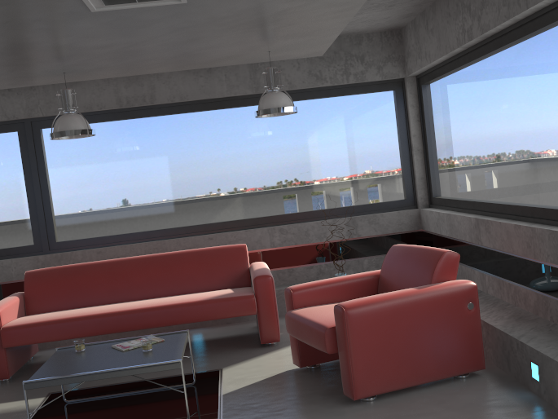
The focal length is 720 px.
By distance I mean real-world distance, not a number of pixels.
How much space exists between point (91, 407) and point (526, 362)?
312cm

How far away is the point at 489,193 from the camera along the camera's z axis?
21.3 feet

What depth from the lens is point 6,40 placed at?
4.84m

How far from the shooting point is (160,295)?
7164 millimetres

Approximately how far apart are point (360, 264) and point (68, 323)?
3374 mm

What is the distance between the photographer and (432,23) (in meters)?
6.98

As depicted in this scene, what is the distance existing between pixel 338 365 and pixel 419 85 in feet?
12.4

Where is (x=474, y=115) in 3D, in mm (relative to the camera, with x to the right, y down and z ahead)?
(1804, -867, 6655)

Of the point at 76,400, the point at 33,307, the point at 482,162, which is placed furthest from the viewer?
the point at 33,307

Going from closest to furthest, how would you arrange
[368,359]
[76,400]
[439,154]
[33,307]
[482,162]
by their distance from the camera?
[368,359], [76,400], [482,162], [33,307], [439,154]

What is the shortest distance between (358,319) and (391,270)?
41.4 inches

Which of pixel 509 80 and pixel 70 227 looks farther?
pixel 70 227

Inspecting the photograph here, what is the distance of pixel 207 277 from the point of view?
7214mm

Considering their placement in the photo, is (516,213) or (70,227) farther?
(70,227)

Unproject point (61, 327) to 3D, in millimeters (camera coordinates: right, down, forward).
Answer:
(-1898, 1028, 6317)

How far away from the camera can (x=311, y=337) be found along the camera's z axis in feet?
16.4

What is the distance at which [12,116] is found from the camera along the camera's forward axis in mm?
7863

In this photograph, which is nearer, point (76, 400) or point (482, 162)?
point (76, 400)

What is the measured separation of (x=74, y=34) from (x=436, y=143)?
437 cm

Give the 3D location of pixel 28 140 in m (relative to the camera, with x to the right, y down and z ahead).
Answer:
(-2.73, -0.75, 7.96)

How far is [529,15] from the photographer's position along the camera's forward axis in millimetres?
5113

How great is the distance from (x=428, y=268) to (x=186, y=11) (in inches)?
94.7

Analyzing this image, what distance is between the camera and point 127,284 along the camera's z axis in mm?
7166
